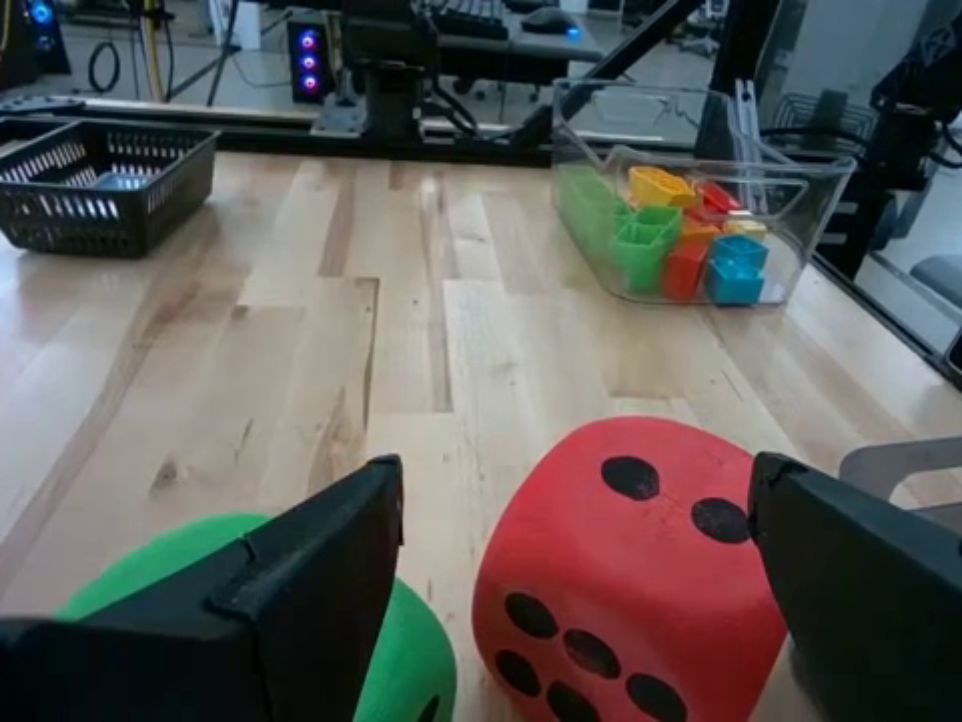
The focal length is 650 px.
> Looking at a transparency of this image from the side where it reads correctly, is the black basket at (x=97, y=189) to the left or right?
Left.
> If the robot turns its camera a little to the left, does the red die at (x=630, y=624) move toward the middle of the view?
No.
